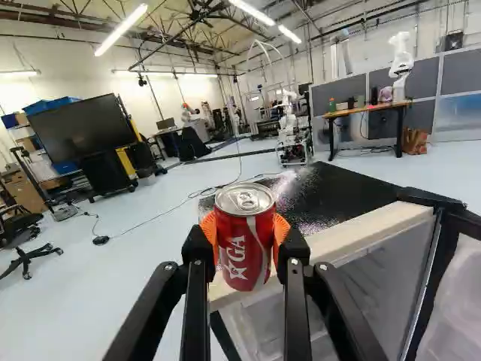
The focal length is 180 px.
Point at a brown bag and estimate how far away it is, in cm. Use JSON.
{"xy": [414, 141], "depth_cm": 237.4}
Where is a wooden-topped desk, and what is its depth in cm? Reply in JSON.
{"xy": [364, 110], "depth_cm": 243.1}
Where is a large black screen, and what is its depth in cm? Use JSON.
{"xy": [81, 134], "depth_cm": 301.0}
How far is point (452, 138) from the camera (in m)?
2.520
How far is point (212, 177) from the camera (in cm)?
355.8
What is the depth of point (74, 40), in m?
4.526
